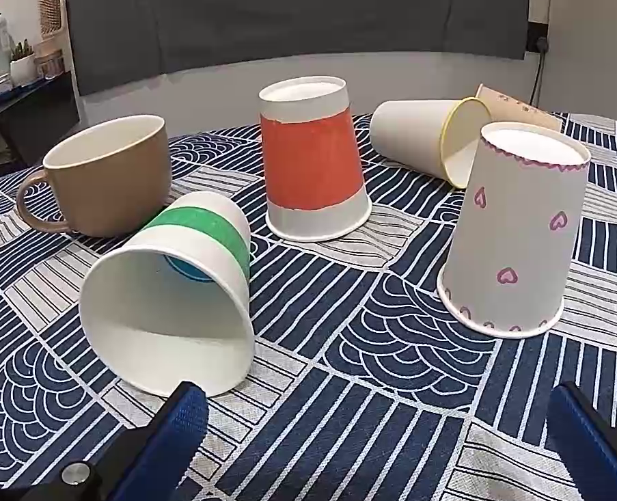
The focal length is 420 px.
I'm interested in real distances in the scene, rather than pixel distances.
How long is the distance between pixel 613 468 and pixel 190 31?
1020 mm

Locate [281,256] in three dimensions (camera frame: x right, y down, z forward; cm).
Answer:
(-1.7, 0.4, 26.0)

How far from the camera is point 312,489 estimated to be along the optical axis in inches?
5.41

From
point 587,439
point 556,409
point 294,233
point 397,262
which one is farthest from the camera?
point 294,233

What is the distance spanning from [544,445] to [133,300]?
19.4 centimetres

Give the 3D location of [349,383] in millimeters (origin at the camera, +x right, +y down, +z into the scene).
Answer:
(17, 58, 177)

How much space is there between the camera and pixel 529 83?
100.9cm

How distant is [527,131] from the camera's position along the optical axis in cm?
17.4

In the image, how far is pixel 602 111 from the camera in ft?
2.585

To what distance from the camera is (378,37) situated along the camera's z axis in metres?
0.910

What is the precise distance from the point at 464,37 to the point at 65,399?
1.096 m

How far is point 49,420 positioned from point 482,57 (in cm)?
114.3

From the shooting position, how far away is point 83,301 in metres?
0.152

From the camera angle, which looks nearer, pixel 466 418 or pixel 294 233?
pixel 466 418

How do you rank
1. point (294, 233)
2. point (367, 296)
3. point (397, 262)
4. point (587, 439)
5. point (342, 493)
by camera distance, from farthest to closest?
point (294, 233) > point (397, 262) > point (367, 296) > point (342, 493) > point (587, 439)

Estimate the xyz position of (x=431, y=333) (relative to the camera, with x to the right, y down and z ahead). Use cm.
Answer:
(6.0, 4.1, 19.7)

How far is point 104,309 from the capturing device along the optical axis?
0.548 feet

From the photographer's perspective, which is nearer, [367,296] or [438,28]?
[367,296]

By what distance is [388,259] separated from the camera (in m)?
0.250

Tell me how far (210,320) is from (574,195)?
0.184m

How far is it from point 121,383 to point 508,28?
3.796 ft

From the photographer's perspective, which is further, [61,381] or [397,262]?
[397,262]

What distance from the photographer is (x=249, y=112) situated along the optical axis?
0.983 m
